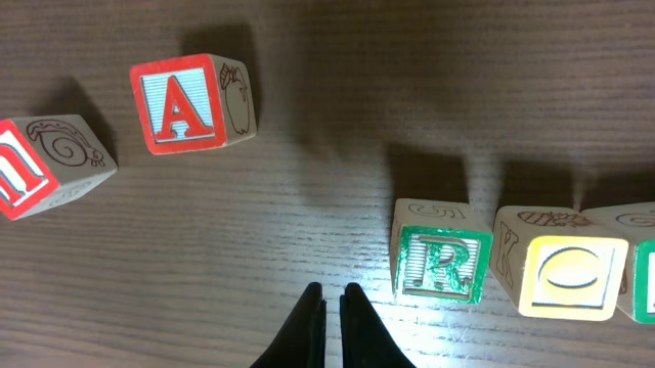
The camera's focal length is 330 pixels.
Q1. Give the depth of the surface at (356, 201) relative to the camera.
A1. approx. 5.6 in

Q2. How much distance separates the camera from the surface at (392, 184)?
A2. approx. 5.4 in

Q3. please estimate depth for the surface at (395, 251)
A3. approx. 4.7 in

Q4. What's the range from the camera to the surface at (467, 183)?
A4. approx. 5.3 in

Q5. the depth at the surface at (620, 224)?
A5. approx. 4.5 in

Q6. What's the camera depth reading for the surface at (522, 169)?
A6. approx. 5.1 in

